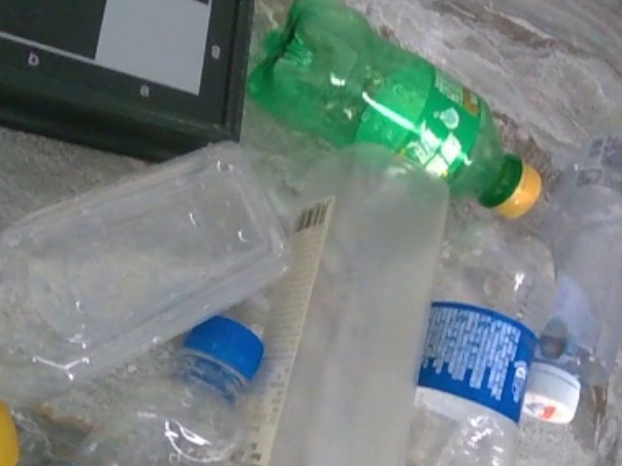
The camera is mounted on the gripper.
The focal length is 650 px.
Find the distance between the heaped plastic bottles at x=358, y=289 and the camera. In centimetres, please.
approximately 25.7 centimetres
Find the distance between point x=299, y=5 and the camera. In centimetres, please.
approximately 28.2 centimetres
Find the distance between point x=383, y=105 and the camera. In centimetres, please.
approximately 28.2 centimetres
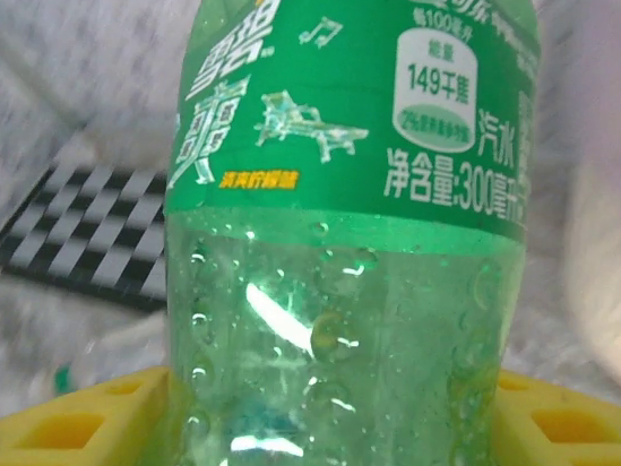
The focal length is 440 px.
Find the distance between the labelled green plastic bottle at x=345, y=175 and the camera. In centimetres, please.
approximately 6.1 centimetres
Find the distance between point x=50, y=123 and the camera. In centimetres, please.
approximately 81.6 centimetres
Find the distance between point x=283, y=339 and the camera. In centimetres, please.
approximately 6.4 centimetres
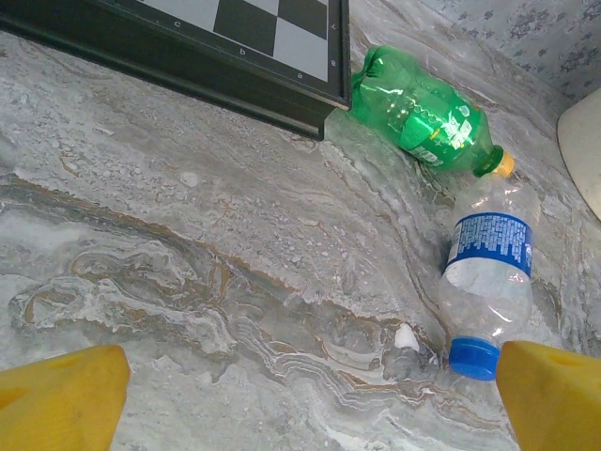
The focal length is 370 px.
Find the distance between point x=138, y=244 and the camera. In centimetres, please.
approximately 19.6 centimetres
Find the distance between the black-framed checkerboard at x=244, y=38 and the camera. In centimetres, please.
approximately 23.0 centimetres
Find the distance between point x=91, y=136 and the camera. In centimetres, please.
approximately 20.5 centimetres
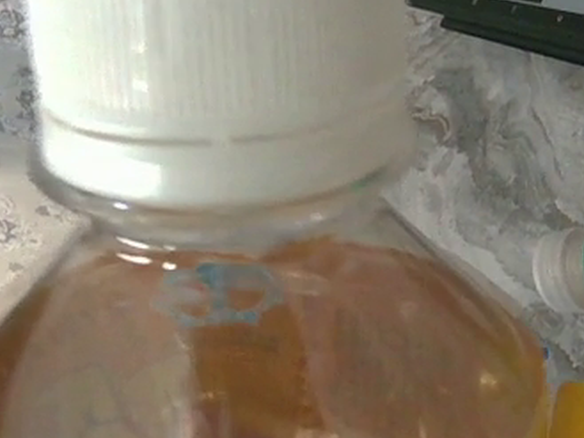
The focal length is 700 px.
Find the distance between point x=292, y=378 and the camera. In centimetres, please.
approximately 7.1 centimetres
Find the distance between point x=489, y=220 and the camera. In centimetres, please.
approximately 43.7 centimetres
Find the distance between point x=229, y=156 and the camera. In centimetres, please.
approximately 7.3 centimetres
